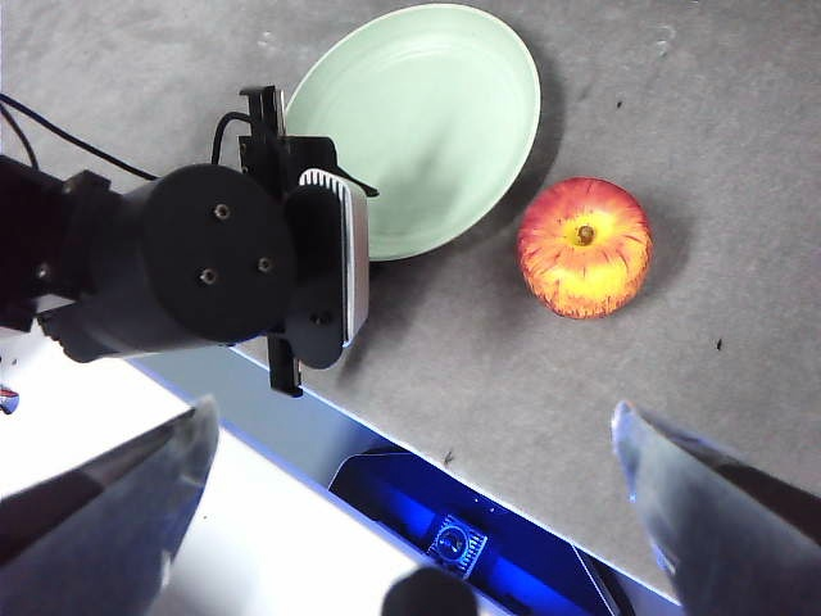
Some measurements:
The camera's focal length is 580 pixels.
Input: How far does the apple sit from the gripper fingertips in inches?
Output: 7.2
